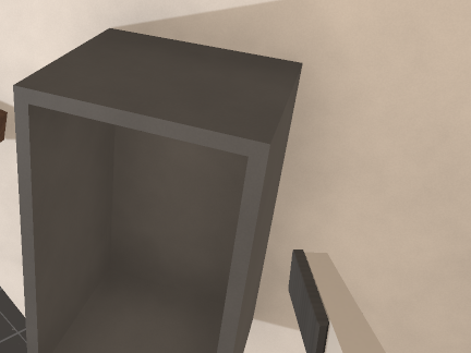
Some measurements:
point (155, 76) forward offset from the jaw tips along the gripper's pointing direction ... 13.2 centimetres
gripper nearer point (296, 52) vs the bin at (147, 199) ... point (296, 52)
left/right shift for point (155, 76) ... right: 0.4 centimetres
